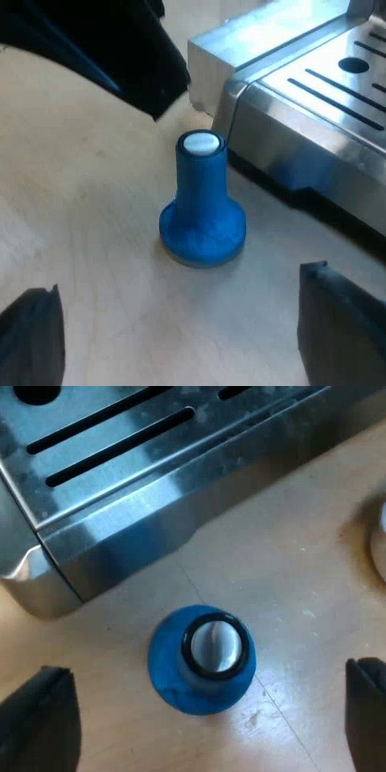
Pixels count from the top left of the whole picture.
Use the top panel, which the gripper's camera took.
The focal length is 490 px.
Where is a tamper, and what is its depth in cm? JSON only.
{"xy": [201, 205], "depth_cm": 25.7}
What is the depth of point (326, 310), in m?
0.100
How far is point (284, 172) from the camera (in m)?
0.289
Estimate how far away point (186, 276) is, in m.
0.274
